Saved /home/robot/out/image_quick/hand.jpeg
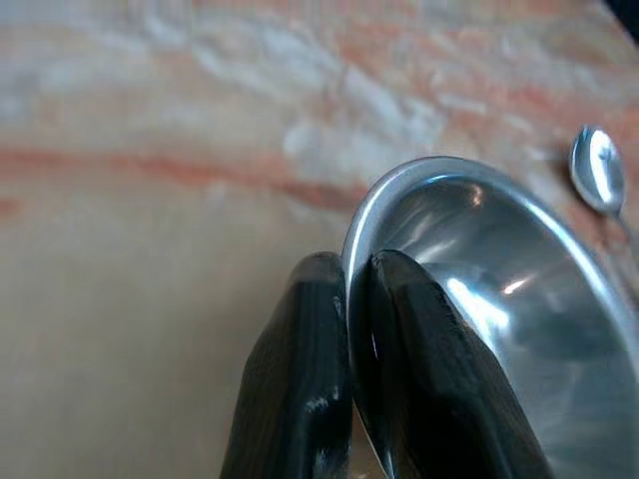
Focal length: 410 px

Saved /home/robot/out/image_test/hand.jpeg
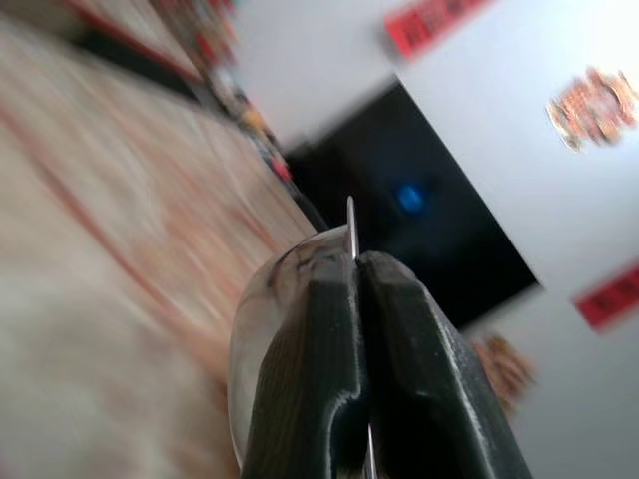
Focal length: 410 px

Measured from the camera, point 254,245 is 0.544 meters away.
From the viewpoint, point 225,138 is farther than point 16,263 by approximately 0.621 meters.
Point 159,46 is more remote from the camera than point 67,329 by 0.645 meters.
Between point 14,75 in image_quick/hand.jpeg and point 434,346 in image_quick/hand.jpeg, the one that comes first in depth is point 434,346 in image_quick/hand.jpeg.
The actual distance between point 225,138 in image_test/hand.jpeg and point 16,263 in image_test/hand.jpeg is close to 0.661 meters.
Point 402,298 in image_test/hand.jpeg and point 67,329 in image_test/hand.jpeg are 0.200 meters apart.
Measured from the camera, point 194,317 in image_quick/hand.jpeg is 0.139 meters away.
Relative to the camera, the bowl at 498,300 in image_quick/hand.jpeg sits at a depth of 0.162 meters.
